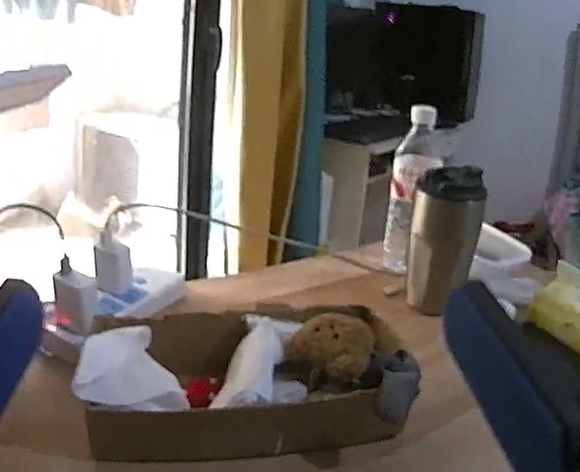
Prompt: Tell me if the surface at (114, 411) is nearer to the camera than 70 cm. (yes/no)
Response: yes

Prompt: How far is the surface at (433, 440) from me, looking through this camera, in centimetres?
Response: 42.4

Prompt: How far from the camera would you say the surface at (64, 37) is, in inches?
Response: 62.1

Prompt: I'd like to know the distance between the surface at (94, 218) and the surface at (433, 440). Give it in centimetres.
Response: 222.2

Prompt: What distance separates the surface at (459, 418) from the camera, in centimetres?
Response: 45.0

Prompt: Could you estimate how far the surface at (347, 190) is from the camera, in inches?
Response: 59.6

